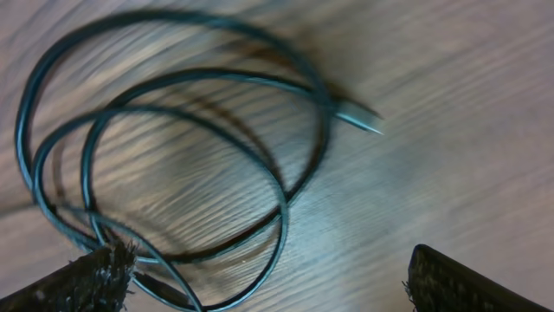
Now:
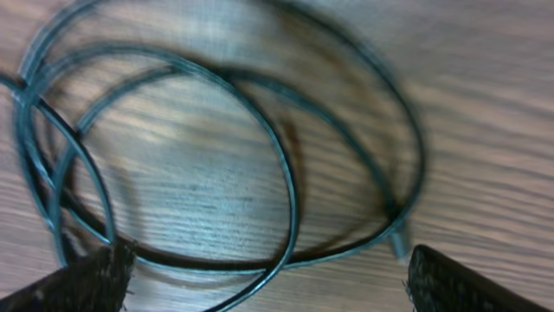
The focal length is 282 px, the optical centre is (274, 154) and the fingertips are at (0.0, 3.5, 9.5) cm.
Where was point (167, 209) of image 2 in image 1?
[184, 215]
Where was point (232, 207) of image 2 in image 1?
[221, 184]
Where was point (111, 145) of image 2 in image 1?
[114, 201]
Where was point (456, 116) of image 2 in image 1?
out of view
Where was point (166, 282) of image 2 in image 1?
[231, 266]
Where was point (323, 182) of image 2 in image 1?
[261, 118]
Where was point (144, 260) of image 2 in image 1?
[198, 259]
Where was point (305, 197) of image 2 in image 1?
[258, 138]
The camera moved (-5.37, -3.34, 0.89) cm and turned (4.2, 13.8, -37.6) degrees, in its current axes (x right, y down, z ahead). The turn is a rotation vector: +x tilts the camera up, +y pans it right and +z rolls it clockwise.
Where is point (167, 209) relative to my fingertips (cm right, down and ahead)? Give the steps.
Same point in image 1: (184, 215)
Lens distortion: small
Corrected for the turn = (184, 215) rotated by (-4.2, -13.8, 37.6) degrees = (75, 143)
Shift in x = 75 − 167 = -92 px
Pixels from centre = 75 − 274 = -199 px
Depth = (focal length × move right − pixels from centre × move ahead) / shift = (282 × (-5.37) − (-199) × 0.89) / (-92) = (-1514.34 − (-177.11)) / (-92) = -1337.23 / (-92) = 14.5 cm
Right of the camera = (x − centre x) × depth / focal length = (167 − 274) × 14.5 / 282 = -5.5 cm
Down from the camera = (y − centre y) × depth / focal length = (209 − 154) × 14.5 / 282 = 2.8 cm
Offset = (right, down, depth) − fingertips = (-5.5, 2.8, 14.5) − (0.0, 3.5, 9.5) = (-5.5, -0.7, 5.0) cm
Between the fingers? no
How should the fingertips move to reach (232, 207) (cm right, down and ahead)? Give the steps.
Same point in image 1: (221, 184)
Lens distortion: small
Corrected for the turn = (221, 184) rotated by (-4.2, -13.8, 37.6) degrees = (135, 142)
Shift in x = 135 − 232 = -97 px
Pixels from centre = 135 − 274 = -139 px
Depth = (focal length × move right − pixels from centre × move ahead) / shift = (282 × (-5.37) − (-139) × 0.89) / (-97) = (-1514.34 − (-123.71)) / (-97) = -1390.63 / (-97) = 14.3 cm
Right of the camera = (x − centre x) × depth / focal length = (232 − 274) × 14.3 / 282 = -2.1 cm
Down from the camera = (y − centre y) × depth / focal length = (207 − 154) × 14.3 / 282 = 2.7 cm
Offset = (right, down, depth) − fingertips = (-2.1, 2.7, 14.3) − (0.0, 3.5, 9.5) = (-2.1, -0.8, 4.8) cm
Between the fingers? no
